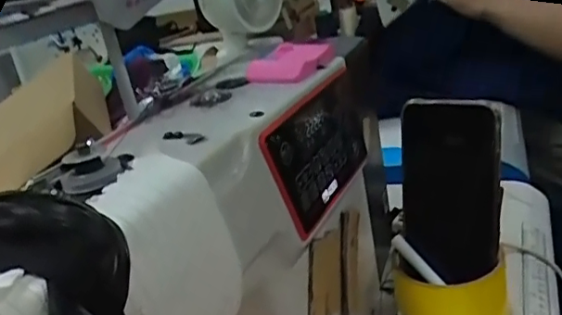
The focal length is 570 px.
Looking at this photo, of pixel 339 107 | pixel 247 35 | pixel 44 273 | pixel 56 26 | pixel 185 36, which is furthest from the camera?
pixel 185 36

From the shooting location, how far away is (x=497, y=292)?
481mm

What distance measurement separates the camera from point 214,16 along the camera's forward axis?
4.492 feet

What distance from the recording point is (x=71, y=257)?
0.20 meters

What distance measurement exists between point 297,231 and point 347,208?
9.6 cm

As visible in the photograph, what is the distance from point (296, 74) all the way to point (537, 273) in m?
0.29

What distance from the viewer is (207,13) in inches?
55.00

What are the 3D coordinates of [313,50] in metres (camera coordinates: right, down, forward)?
(0.024, -0.077, 0.411)

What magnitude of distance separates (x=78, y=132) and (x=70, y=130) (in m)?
0.01

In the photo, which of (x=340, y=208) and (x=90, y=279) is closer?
(x=90, y=279)

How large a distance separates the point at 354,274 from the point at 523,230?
0.21m

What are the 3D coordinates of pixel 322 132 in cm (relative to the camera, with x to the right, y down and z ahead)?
(2.8, -1.7, 38.4)

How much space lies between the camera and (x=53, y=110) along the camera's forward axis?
2.335 ft

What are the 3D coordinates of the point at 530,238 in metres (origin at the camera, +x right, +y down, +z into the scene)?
(0.239, 0.078, 0.552)

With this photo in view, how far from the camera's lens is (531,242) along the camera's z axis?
21.68 inches

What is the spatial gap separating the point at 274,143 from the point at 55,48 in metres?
1.36

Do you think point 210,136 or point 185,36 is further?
point 185,36

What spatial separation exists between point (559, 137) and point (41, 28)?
128.0 cm

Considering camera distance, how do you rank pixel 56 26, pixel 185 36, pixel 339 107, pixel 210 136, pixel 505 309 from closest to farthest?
1. pixel 210 136
2. pixel 339 107
3. pixel 505 309
4. pixel 56 26
5. pixel 185 36

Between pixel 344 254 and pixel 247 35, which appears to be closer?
pixel 344 254

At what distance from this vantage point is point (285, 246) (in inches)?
13.58

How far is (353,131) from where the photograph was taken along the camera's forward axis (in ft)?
1.42

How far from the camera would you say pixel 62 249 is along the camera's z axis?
7.97 inches
